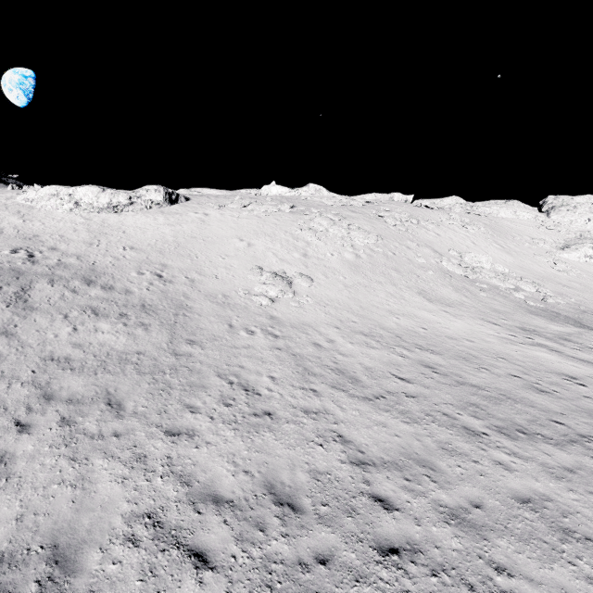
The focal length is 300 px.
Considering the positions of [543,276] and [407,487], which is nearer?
[407,487]

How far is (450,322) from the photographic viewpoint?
18297 millimetres

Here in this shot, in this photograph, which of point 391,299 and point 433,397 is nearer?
point 433,397

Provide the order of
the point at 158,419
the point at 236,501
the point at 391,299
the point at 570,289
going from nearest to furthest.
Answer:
the point at 236,501 < the point at 158,419 < the point at 391,299 < the point at 570,289

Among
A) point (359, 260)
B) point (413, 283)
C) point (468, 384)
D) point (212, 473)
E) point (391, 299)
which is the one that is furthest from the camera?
point (359, 260)

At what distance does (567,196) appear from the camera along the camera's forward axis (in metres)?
57.6

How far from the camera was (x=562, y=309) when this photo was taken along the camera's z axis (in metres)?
23.6

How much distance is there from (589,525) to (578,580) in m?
1.79

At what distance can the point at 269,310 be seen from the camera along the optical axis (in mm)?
16562

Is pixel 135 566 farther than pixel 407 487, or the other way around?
pixel 407 487

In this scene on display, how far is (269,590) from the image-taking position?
515 centimetres

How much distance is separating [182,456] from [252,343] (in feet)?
20.5

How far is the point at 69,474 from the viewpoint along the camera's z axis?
6.66 m

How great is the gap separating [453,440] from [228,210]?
29401 millimetres

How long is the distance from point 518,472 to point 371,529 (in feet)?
16.4

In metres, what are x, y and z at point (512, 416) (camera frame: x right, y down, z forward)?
(7.78, 4.31, 10.66)

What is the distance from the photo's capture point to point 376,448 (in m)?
8.55

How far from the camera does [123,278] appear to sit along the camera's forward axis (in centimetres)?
1725

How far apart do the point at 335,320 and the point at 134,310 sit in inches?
407

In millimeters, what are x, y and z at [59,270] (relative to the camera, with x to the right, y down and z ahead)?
(-13411, -1496, 16797)

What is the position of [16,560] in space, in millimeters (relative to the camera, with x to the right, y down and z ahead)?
(-4852, 4563, 5133)

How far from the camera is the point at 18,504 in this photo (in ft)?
19.5

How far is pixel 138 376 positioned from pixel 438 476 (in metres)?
9.72
